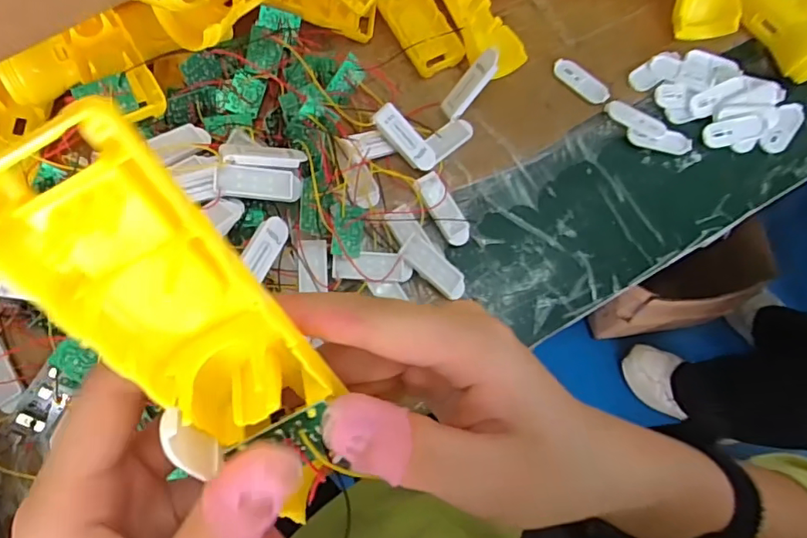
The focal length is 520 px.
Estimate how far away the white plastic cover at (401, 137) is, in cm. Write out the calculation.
Edges: (378, 109), (432, 169)
Actual span ~ 6.0 cm
Apparent span = sqrt((432 - 378)**2 + (169 - 109)**2) = 81 px
Depth = focal length * actual span / apparent span = 520 * 6.0 / 81 = 38.5 cm
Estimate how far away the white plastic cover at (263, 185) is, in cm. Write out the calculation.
Edges: (215, 179), (302, 188)
Actual span ~ 5.7 cm
Apparent span = sqrt((302 - 215)**2 + (188 - 179)**2) = 87 px
Depth = focal length * actual span / apparent span = 520 * 5.7 / 87 = 34.1 cm
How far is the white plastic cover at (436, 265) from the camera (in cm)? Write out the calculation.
Edges: (407, 240), (462, 297)
Actual span ~ 5.7 cm
Apparent span = sqrt((462 - 407)**2 + (297 - 240)**2) = 79 px
Depth = focal length * actual span / apparent span = 520 * 5.7 / 79 = 37.5 cm
